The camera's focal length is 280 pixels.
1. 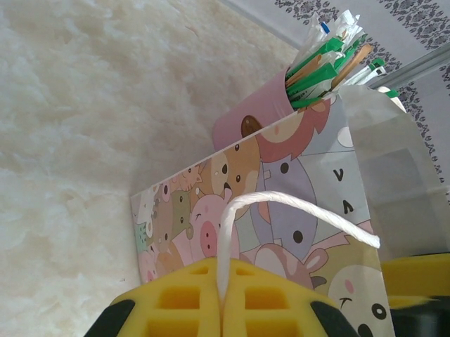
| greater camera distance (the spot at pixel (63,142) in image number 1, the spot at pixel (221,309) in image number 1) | the spot at pixel (63,142) in image number 1 |
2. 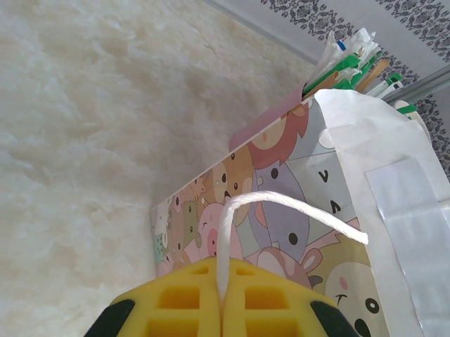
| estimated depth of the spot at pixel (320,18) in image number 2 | 62.2 cm |
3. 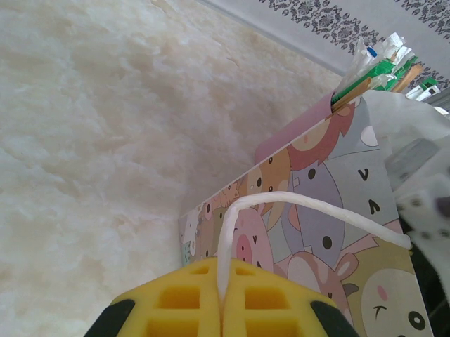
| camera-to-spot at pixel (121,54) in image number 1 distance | 39.1 cm |
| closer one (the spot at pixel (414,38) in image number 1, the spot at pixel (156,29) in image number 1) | the spot at pixel (156,29) in image number 1 |
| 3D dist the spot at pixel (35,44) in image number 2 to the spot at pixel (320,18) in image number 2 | 56.9 cm |
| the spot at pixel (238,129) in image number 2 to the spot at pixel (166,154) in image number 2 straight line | 14.8 cm |
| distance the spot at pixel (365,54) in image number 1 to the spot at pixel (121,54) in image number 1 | 33.0 cm |
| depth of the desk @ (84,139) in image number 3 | 33.0 cm |
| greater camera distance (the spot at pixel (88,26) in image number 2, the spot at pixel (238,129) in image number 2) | the spot at pixel (238,129) in image number 2 |
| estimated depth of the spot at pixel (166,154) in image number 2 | 38.8 cm |
